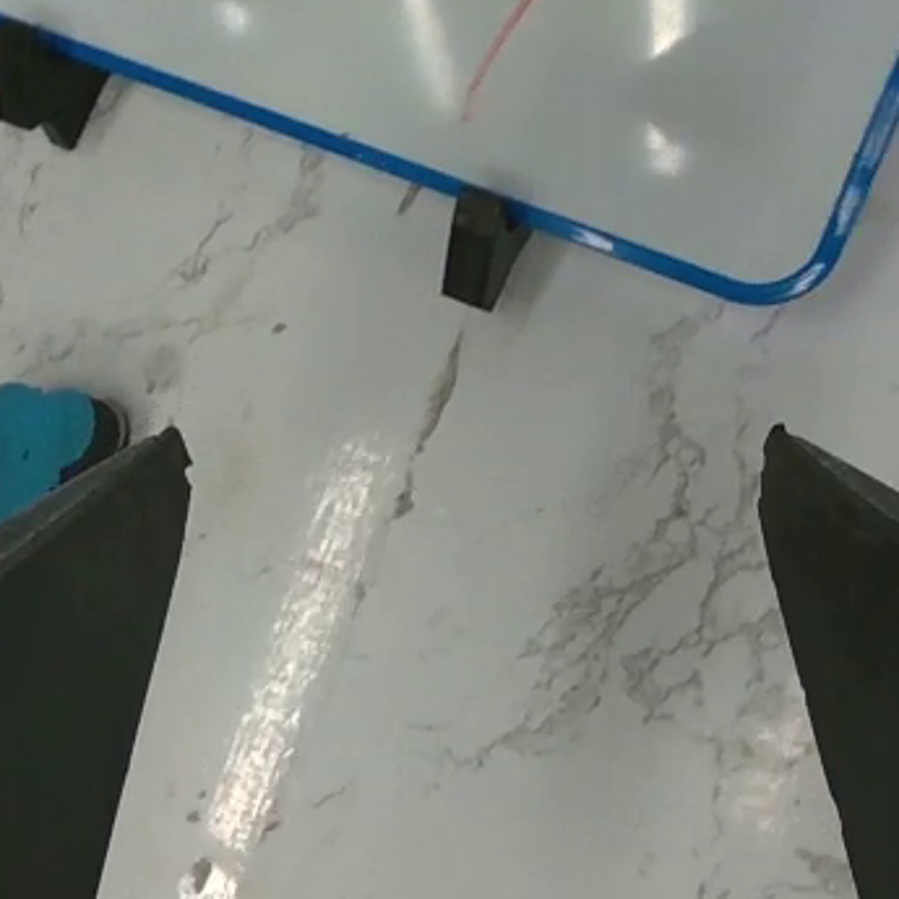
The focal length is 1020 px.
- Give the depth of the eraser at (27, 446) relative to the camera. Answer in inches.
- Somewhere near 11.1 in.
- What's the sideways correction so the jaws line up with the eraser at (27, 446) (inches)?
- It's 4.9 in left.
